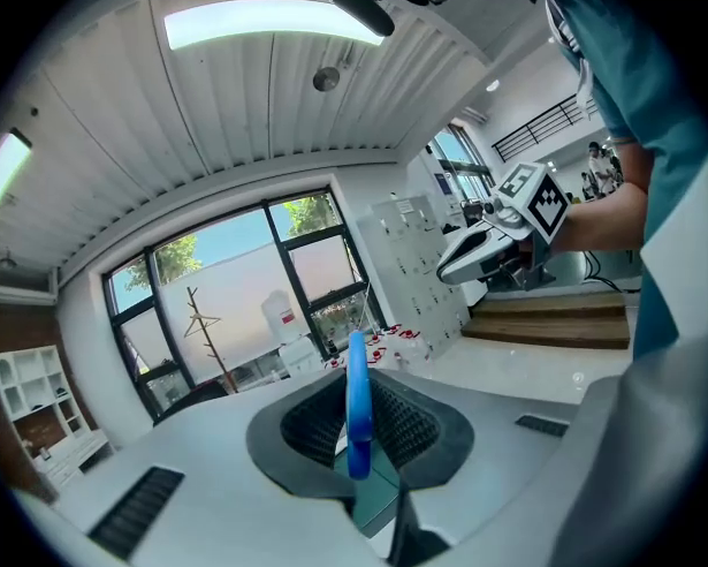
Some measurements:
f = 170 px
- What is the distance between the camera and the point at (x=268, y=276)?
A) 14.5 ft
B) 10.3 ft
C) 7.3 ft
- C
- Along the viewing direction, how far away is the point at (x=378, y=309)?
A) 17.6 ft
B) 8.6 ft
C) 4.2 ft
D) 36.0 ft
- B
- Let me know the depth of the point at (x=490, y=289).
A) 4.6 ft
B) 2.8 ft
C) 1.6 ft
D) 7.8 ft
- D
- Given the point at (x=365, y=271) and the point at (x=246, y=136), return the one farther from the camera.
A) the point at (x=246, y=136)
B) the point at (x=365, y=271)
- B
